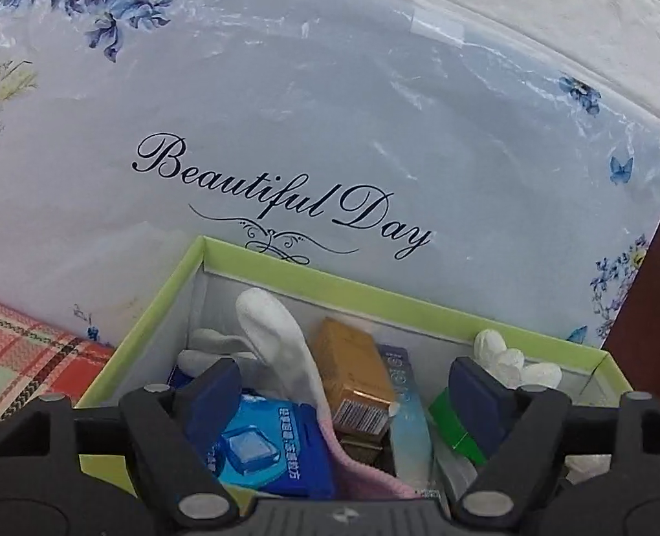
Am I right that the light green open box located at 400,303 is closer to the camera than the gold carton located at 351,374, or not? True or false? false
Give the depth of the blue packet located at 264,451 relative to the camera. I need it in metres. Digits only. 0.167
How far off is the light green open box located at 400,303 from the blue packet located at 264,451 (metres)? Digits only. 0.140
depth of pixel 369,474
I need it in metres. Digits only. 0.167
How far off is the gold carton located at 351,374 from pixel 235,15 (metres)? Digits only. 0.193
